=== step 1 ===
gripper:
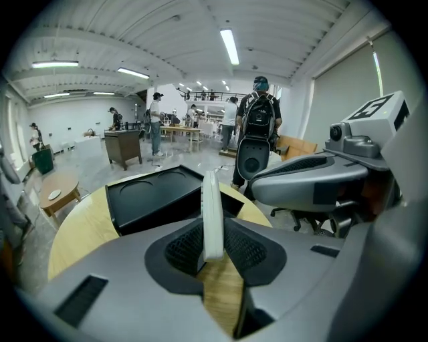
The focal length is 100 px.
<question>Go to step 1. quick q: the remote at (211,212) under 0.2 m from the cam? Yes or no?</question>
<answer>yes</answer>
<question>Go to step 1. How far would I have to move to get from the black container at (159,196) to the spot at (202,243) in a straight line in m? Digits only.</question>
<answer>0.17</answer>
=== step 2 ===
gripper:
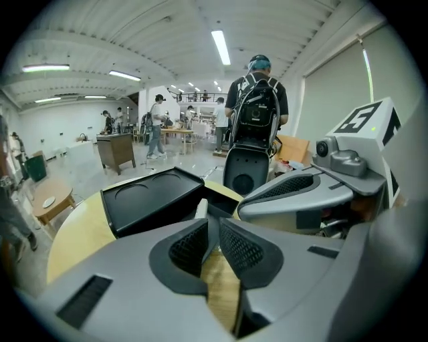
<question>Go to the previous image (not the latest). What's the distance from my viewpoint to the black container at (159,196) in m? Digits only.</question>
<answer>0.21</answer>
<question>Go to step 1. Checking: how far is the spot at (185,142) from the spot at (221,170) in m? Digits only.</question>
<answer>2.55</answer>
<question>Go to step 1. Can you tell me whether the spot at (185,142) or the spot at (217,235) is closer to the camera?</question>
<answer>spot at (217,235)</answer>
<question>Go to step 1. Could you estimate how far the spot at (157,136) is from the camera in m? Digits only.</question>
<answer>2.62</answer>
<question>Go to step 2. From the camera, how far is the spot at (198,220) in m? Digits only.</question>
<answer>0.10</answer>
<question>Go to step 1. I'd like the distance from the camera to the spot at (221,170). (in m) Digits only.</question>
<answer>2.24</answer>
